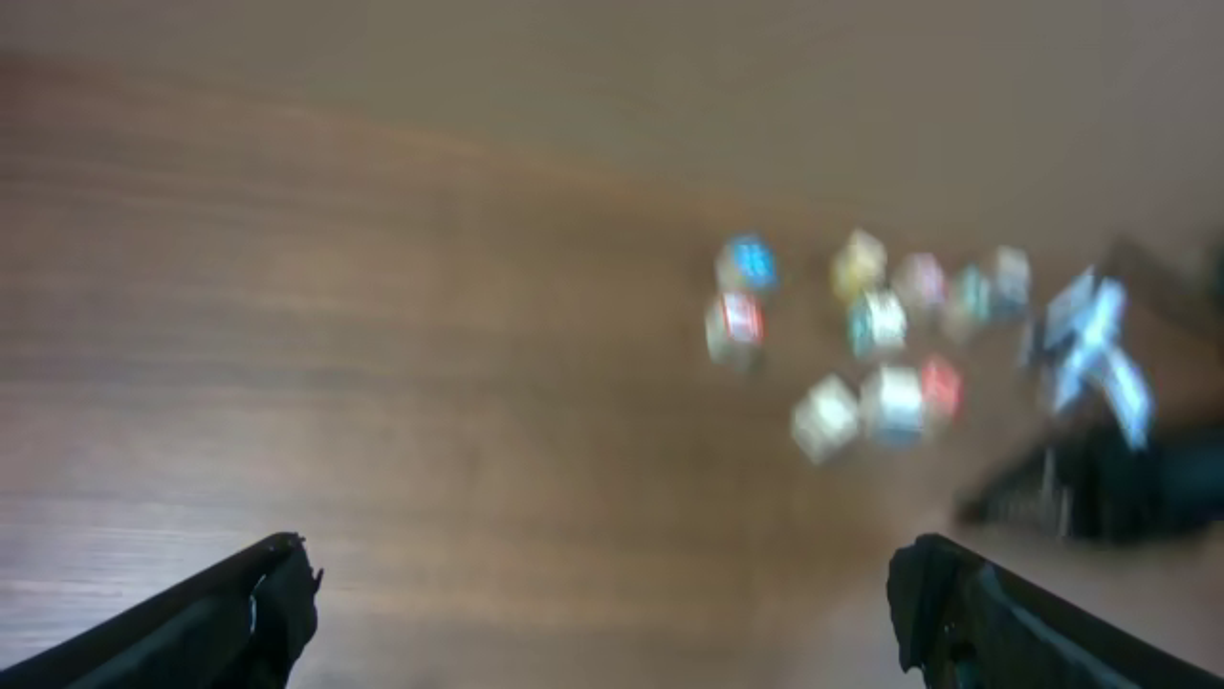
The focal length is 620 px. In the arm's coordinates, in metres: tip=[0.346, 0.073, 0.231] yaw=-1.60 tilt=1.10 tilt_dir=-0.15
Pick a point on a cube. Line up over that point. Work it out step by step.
Cube: at (823, 420)
Going straight down, the gripper lands: below the image
Error right in the image ≈ 0.197 m
Error up in the image ≈ 0.175 m
Image right, in the arm's axes = (cos(yaw), sin(yaw)) = (cos(-1.60), sin(-1.60)) = (-0.029, -1.000)
Image up, in the arm's axes = (-sin(yaw), cos(yaw)) = (1.000, -0.029)
Move = error right × image right + error up × image up = 0.197 × (-0.029, -1.000) + 0.175 × (1.000, -0.029) = (0.169, -0.202) m
Goal = tip + move = (0.346, 0.073) + (0.169, -0.202) = (0.515, -0.129) m
Distance to move = √(0.169² + (-0.202)²) = 0.263 m
Lined up already (within 0.02 m)? 0.263 ≥ 0.02, so no
